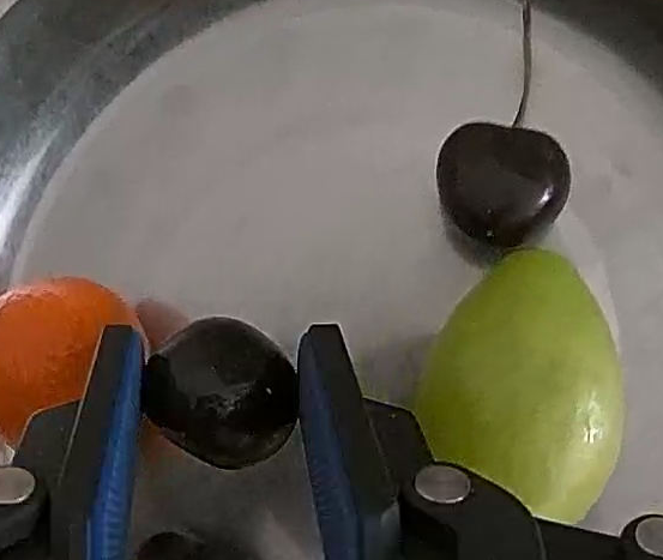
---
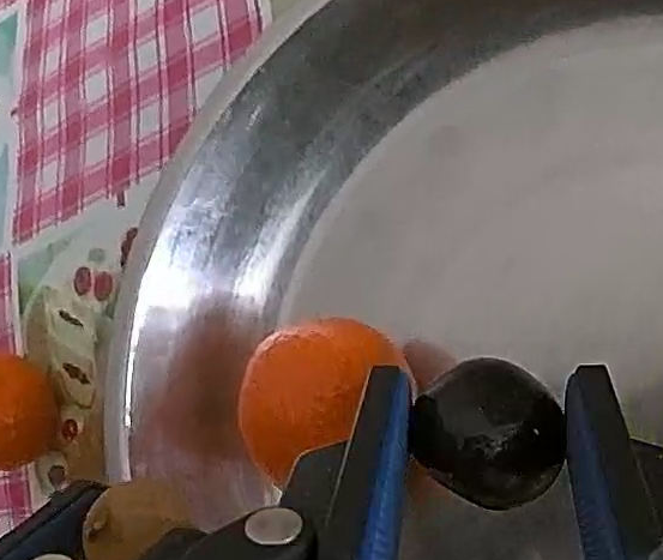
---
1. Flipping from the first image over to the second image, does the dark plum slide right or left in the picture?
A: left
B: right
B
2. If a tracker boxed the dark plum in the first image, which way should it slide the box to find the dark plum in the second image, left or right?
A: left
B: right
B
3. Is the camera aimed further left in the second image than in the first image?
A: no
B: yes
B
